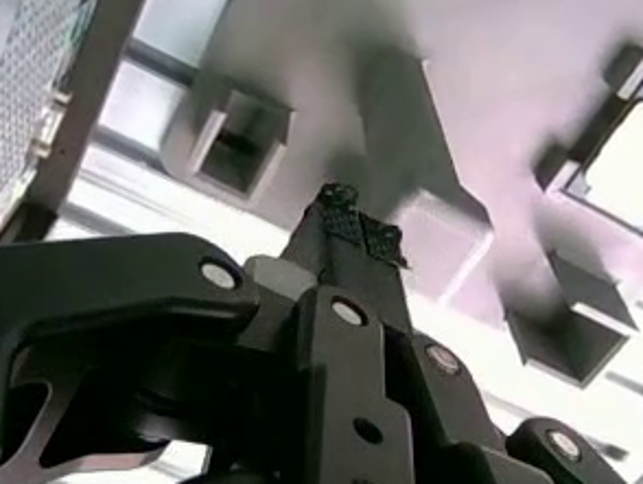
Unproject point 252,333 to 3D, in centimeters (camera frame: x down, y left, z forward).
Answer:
(1.2, 0.9, 11.3)

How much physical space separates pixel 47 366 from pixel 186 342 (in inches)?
0.78

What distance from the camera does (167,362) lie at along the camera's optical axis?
106mm

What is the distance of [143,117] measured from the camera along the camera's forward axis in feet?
1.189

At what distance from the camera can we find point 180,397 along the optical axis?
0.108m

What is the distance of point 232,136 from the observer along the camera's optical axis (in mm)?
348

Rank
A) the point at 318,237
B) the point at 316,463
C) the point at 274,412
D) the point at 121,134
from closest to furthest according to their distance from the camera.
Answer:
the point at 316,463 → the point at 274,412 → the point at 318,237 → the point at 121,134

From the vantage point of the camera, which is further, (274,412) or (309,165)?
(309,165)

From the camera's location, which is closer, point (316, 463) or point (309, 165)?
point (316, 463)

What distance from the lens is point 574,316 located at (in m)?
0.397

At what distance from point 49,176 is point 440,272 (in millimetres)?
190

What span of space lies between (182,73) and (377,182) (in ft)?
0.403

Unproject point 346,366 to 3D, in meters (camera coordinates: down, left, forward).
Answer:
(0.015, -0.003, 0.103)

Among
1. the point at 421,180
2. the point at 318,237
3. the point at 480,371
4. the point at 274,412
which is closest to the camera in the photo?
the point at 274,412

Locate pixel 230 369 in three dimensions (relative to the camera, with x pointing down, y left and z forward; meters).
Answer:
(0.016, 0.012, 0.109)

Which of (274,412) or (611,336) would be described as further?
(611,336)

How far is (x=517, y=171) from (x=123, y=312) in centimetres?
29.4

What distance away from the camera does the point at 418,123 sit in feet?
0.907

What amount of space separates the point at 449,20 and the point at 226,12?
85 millimetres

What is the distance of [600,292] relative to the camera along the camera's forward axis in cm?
37.6

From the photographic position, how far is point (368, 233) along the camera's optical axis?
6.28 inches

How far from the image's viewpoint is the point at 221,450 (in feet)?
0.358

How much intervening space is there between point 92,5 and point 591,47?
7.44 inches
